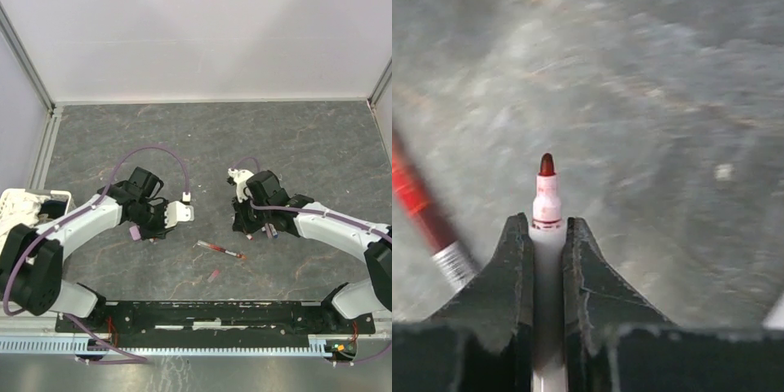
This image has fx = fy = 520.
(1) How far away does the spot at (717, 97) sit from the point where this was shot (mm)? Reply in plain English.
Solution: It's about 174 mm away.
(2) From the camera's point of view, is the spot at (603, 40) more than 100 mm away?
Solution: yes
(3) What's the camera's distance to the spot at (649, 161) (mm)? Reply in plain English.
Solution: Estimated at 185 mm.
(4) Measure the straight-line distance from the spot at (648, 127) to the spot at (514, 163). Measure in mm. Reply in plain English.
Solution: Somewhere around 52 mm.
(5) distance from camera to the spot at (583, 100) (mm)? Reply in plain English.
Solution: That's 183 mm.
